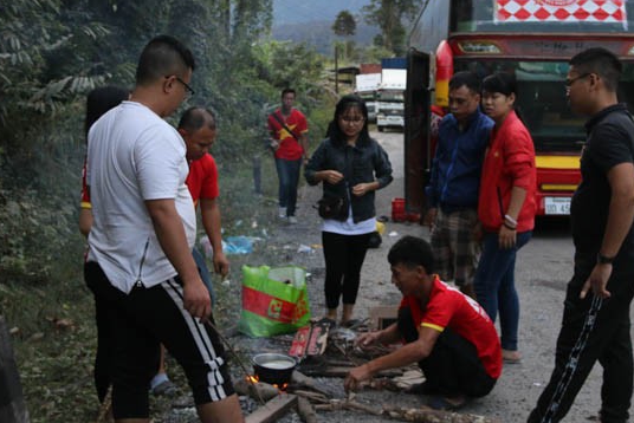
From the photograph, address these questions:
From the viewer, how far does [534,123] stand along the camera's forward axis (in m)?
9.30

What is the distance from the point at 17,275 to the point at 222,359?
3.94 meters

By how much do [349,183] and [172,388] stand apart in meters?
1.92

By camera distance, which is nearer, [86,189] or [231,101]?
[86,189]

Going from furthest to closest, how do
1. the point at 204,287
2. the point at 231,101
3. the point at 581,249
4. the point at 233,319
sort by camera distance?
the point at 231,101
the point at 233,319
the point at 581,249
the point at 204,287

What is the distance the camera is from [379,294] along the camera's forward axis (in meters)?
6.94

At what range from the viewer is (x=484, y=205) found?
4733mm

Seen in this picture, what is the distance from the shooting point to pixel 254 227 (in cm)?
987

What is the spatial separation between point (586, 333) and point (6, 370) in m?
2.61

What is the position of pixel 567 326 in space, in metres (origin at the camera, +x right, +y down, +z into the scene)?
(1.20, 0.55, 3.56)

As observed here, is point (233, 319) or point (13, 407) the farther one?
point (233, 319)

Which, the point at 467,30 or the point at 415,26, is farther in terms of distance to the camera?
the point at 415,26

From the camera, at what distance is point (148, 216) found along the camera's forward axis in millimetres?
2925

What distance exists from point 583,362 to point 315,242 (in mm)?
5979

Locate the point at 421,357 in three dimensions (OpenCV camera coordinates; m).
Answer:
(0.55, 0.76, 3.91)

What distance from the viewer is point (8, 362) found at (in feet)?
11.0

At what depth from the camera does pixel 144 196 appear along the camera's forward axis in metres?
2.79

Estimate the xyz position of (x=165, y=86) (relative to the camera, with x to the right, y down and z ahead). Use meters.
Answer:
(-0.61, -0.50, 3.01)

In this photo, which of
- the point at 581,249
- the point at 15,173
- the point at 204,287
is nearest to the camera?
the point at 204,287

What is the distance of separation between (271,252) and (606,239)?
546 cm

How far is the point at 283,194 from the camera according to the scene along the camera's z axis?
10.9 meters

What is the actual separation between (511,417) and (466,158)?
66.4 inches

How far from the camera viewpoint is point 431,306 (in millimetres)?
3983
